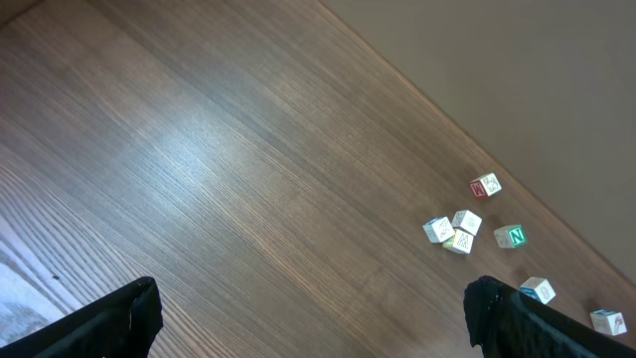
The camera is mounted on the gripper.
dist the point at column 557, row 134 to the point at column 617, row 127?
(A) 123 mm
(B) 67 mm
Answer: (B)
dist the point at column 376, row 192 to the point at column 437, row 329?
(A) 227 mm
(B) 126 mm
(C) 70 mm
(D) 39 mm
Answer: (A)
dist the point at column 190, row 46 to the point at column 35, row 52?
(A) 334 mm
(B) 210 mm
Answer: (B)
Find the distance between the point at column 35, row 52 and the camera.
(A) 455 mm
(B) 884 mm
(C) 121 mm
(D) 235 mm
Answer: (A)
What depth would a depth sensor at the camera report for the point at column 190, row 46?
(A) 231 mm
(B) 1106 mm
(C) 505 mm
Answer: (C)
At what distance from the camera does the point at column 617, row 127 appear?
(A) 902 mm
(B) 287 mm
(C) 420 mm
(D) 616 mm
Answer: (C)
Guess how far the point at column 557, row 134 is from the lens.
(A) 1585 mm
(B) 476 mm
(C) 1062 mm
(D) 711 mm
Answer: (B)
